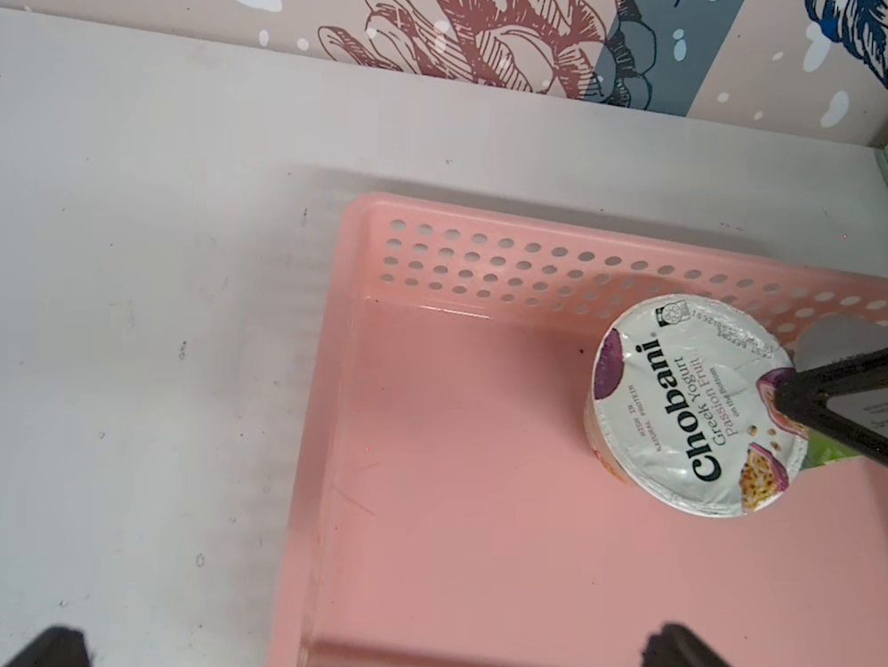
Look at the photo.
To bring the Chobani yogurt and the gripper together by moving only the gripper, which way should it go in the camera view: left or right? right
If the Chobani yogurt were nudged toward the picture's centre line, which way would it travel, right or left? left
